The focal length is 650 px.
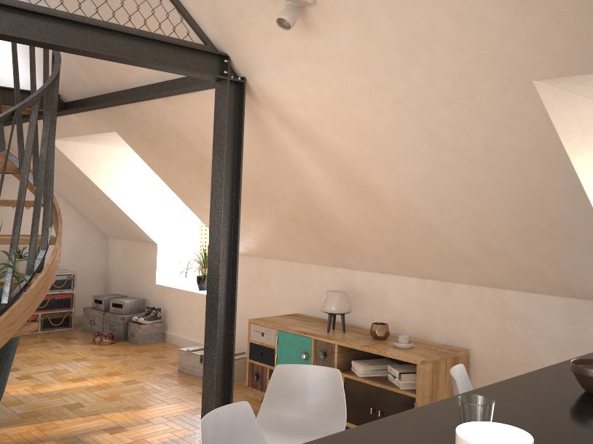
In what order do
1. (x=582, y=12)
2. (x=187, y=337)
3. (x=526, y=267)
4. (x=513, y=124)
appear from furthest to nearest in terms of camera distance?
(x=187, y=337) > (x=526, y=267) > (x=513, y=124) > (x=582, y=12)

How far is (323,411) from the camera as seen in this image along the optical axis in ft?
9.73

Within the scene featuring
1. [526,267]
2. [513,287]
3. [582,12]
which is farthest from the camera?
[513,287]

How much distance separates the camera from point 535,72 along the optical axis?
2.78 m

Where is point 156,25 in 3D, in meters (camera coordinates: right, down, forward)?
(-0.89, -1.24, 4.01)

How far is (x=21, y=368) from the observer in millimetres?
6132

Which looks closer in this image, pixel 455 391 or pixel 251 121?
pixel 455 391

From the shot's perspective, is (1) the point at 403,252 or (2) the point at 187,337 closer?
(1) the point at 403,252

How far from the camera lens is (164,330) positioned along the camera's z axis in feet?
24.8

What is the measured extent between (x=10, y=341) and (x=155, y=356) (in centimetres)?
229

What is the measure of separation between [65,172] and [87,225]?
125 centimetres

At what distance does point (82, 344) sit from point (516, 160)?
5.47 metres

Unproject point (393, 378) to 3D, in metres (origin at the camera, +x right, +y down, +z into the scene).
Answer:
(0.66, 1.05, 4.42)

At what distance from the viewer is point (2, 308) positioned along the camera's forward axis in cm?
346

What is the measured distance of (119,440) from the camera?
4.41 meters

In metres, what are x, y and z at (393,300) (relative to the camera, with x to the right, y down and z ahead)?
(0.76, 0.62, 5.11)

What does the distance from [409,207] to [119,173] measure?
4.17 metres

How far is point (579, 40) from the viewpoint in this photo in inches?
99.7

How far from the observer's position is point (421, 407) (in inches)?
89.6

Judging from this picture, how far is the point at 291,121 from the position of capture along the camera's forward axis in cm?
409

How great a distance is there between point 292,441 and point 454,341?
225 centimetres

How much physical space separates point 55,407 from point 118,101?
2.38 meters

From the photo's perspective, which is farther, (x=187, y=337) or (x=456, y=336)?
(x=187, y=337)
